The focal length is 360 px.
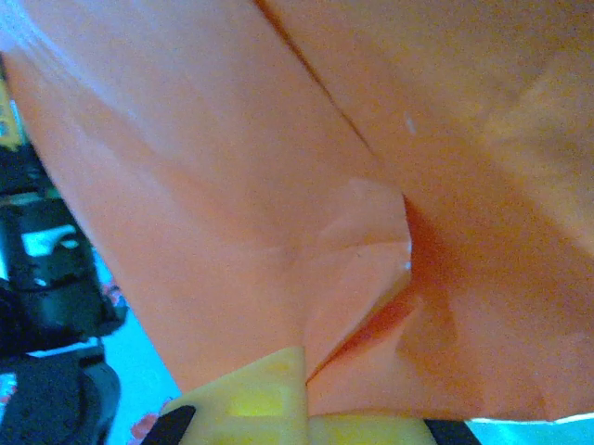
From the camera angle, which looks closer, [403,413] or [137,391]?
[403,413]

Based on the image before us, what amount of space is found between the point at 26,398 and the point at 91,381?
0.116 feet

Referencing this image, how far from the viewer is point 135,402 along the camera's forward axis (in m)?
0.646

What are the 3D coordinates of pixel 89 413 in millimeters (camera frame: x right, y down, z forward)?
(-137, 124, 233)

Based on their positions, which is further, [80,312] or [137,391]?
[137,391]

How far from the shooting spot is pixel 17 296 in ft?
0.795

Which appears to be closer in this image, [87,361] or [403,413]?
[403,413]

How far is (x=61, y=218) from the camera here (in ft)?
0.785

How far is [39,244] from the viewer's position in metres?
0.236

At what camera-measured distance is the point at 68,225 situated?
24.3 cm

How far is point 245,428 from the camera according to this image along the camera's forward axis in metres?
0.059

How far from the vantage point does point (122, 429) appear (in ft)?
2.053

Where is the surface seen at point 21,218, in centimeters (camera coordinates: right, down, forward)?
(-17.8, -0.3, 22.9)

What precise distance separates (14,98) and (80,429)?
20.8 centimetres

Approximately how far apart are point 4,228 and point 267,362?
23.5cm

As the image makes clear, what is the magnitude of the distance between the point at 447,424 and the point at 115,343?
76.4 cm

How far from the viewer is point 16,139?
21.9 centimetres
